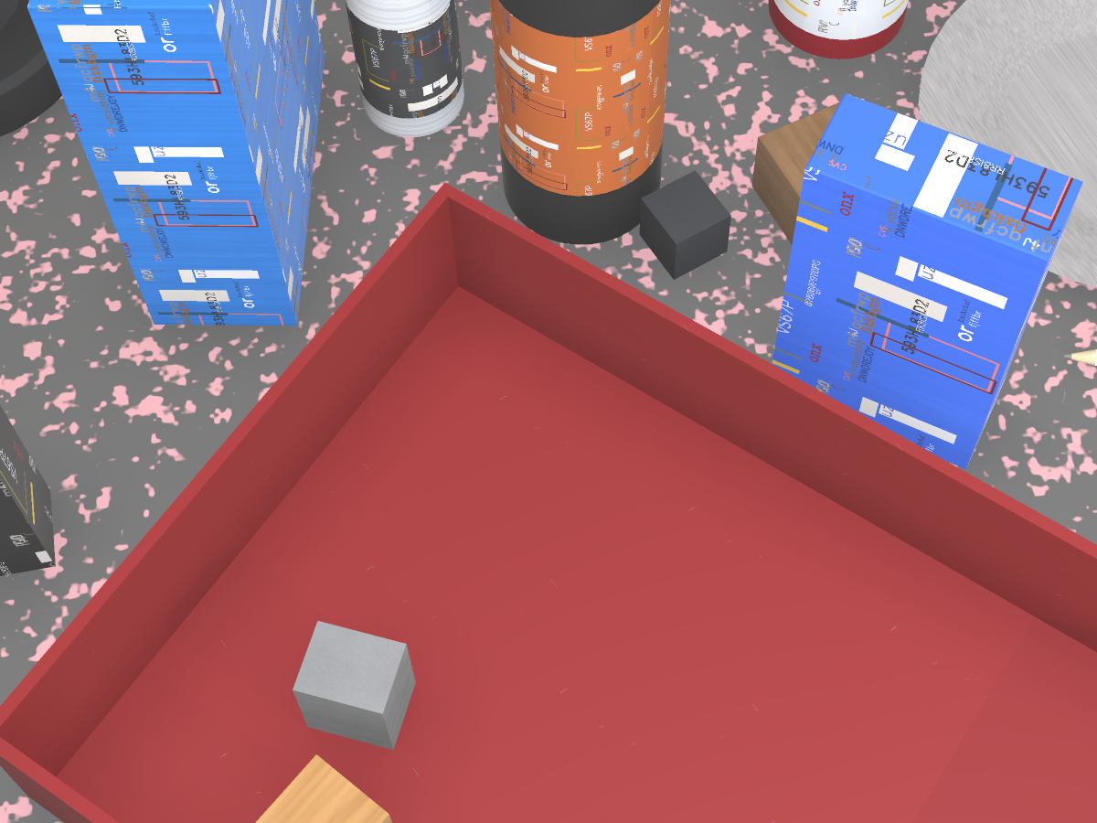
Would the box seen at 197,144 be more than 450 mm from the camera in this shot?
A. Yes
B. No
A
what is distance of the block seen at 685,224 to the camera
A. 263 mm
B. 472 mm
C. 846 mm
C
Please estimate how far the block seen at 685,224 lies from the box seen at 197,144.
A. 419 mm
B. 230 mm
C. 764 mm
D. 126 mm
B
Which is further off, the point at 75,176 or the point at 505,634?
A. the point at 505,634
B. the point at 75,176
B
distance from camera to the point at 429,379?
A. 2429 mm
B. 1430 mm
C. 841 mm
C
Find the depth of the point at 755,195.
A. 890 mm
B. 1604 mm
C. 5212 mm
D. 2891 mm
A
Estimate the distance between the camera and the point at 888,518.
A. 245 mm
B. 1423 mm
C. 440 mm
D. 791 mm
D
What's the distance from my viewpoint to the point at 806,37?
A. 921 mm
B. 1480 mm
C. 573 mm
A
